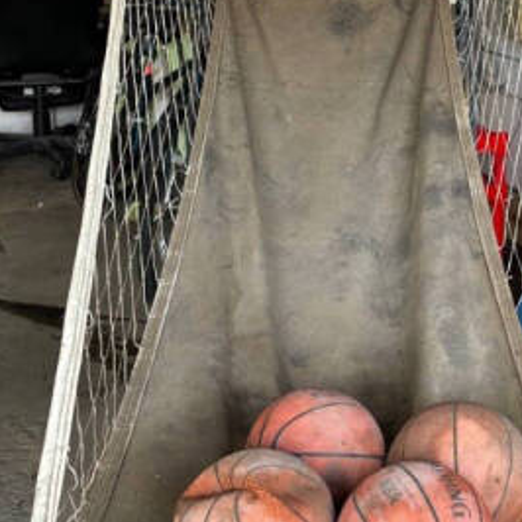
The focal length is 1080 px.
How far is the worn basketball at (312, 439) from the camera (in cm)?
173.4
